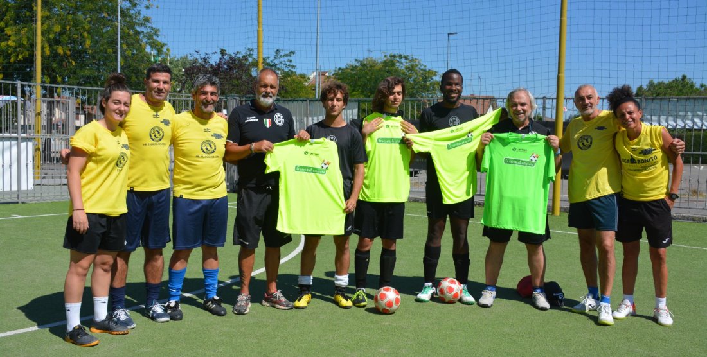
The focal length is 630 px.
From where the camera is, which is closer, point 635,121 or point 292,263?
point 635,121

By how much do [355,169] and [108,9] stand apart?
2488cm

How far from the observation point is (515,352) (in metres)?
4.84

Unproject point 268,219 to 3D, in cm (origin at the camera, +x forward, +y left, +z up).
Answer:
(593, 80, -39)

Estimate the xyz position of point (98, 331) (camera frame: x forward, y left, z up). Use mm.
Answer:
(5141, 2094, -1259)

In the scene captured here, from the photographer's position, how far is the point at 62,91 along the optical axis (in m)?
15.3

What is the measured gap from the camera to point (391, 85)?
6.09 m

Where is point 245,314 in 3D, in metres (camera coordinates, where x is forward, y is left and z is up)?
(5.83, 1.00, -1.27)

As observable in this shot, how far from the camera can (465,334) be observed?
17.3 ft

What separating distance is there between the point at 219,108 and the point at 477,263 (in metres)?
10.6

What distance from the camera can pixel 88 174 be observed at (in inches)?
190

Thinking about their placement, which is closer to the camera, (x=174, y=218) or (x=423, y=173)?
(x=174, y=218)

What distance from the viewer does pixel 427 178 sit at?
6.46 meters

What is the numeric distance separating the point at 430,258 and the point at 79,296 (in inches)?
131

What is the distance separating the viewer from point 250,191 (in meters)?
5.82

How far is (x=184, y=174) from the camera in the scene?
18.1ft

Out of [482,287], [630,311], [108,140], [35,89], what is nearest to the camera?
[108,140]

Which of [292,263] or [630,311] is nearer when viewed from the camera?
[630,311]

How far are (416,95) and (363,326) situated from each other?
29.0 metres

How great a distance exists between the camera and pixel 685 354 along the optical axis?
484 cm

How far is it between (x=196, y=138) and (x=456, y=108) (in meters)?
2.65

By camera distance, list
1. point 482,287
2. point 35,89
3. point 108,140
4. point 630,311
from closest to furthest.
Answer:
point 108,140
point 630,311
point 482,287
point 35,89

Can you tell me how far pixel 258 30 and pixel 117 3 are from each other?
13.0 meters
